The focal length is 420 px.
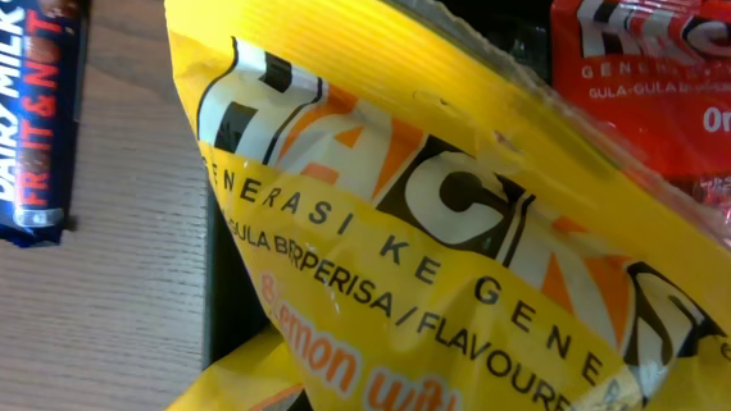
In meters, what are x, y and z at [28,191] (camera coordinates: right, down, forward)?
(-0.133, -0.006, 0.169)

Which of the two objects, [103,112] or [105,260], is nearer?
[103,112]

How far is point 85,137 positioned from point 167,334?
9.5cm

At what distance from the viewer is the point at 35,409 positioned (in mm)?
219

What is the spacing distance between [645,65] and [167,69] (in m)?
0.167

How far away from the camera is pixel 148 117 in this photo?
0.171m

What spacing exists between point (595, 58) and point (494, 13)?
1.78 inches

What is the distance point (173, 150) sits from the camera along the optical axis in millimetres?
174

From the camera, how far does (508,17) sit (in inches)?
5.78

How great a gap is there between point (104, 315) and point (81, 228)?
0.043 m

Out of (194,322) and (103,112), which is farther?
(194,322)

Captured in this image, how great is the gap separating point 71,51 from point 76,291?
0.351ft

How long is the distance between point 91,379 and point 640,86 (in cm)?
26.4

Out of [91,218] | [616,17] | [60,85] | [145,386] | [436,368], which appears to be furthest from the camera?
[145,386]

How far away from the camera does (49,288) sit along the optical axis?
0.649 ft

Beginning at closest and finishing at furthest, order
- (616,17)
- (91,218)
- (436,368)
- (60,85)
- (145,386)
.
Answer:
(436,368)
(616,17)
(60,85)
(91,218)
(145,386)

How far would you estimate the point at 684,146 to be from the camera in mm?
113

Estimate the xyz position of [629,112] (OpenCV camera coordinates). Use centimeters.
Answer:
(7.6, -2.7, 11.5)

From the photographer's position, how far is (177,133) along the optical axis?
172mm

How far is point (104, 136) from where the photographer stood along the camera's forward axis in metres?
0.174

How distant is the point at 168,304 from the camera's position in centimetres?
19.6

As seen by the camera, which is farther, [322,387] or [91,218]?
[91,218]

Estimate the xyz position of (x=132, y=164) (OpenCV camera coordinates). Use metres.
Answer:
(-0.097, -0.017, 0.177)
